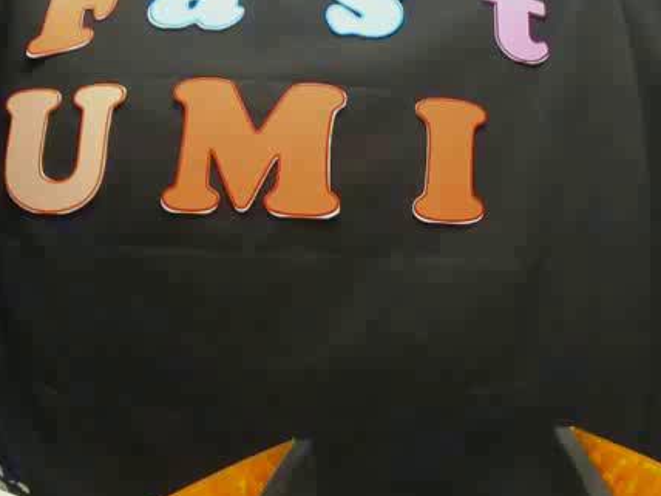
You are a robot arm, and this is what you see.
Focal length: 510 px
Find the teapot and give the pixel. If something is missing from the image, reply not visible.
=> not visible
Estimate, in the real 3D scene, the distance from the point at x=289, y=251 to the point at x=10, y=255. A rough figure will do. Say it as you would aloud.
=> seven hundred thirty millimetres
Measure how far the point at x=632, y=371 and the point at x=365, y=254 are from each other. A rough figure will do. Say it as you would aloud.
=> eight hundred thirty-eight millimetres
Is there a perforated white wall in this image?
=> no
